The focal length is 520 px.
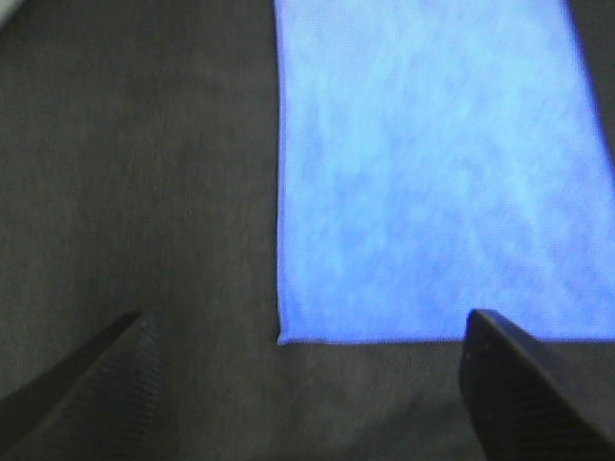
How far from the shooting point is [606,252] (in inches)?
18.60

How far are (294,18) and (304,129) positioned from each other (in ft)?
0.341

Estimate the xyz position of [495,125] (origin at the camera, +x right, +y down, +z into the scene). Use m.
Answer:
(0.171, -0.096, 0.472)

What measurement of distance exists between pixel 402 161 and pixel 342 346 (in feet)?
0.521

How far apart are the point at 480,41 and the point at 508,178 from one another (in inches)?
5.70

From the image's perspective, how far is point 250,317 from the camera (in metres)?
0.336

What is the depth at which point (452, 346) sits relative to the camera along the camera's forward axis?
1.257ft

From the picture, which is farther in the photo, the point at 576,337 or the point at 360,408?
the point at 576,337

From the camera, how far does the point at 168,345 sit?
312 mm

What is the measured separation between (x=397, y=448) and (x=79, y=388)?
0.305 metres

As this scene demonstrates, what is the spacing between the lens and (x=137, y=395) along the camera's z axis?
0.352 ft

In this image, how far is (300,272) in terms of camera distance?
1.175 ft

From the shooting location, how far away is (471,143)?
454 millimetres

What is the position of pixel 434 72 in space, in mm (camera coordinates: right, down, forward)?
(114, -143, 466)

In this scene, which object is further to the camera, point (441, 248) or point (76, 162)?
point (441, 248)

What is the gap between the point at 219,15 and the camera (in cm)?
40.1

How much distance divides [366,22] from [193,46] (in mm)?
162

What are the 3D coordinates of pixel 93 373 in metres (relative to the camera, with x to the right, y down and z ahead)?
(-0.036, 0.024, 0.089)

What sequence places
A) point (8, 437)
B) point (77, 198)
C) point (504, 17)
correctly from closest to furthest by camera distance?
1. point (8, 437)
2. point (77, 198)
3. point (504, 17)

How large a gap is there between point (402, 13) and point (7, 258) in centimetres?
38.0

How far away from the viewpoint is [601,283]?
458mm

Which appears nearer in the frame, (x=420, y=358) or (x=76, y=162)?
(x=76, y=162)

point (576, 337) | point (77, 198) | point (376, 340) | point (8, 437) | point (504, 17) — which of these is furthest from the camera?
point (504, 17)
